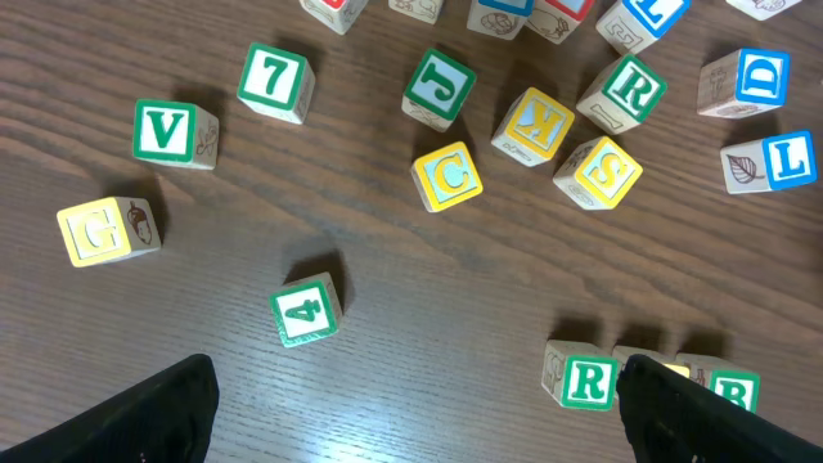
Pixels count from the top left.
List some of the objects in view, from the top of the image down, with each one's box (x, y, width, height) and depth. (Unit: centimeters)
wooden alphabet block: [238, 44, 77, 81]; 21.4 cm
wooden alphabet block: [697, 49, 94, 69]; 23.3 cm
wooden alphabet block: [402, 49, 74, 83]; 22.1 cm
wooden alphabet block: [576, 55, 91, 80]; 22.8 cm
wooden alphabet block: [491, 87, 84, 80]; 22.5 cm
wooden alphabet block: [132, 99, 87, 71]; 21.1 cm
wooden alphabet block: [720, 131, 98, 63]; 23.5 cm
wooden alphabet block: [553, 136, 90, 74]; 22.8 cm
wooden alphabet block: [412, 141, 72, 71]; 22.2 cm
wooden alphabet block: [57, 197, 104, 71]; 21.0 cm
wooden alphabet block: [270, 273, 72, 74]; 21.9 cm
wooden alphabet block: [541, 340, 79, 72]; 23.0 cm
wooden alphabet block: [675, 354, 85, 59]; 23.7 cm

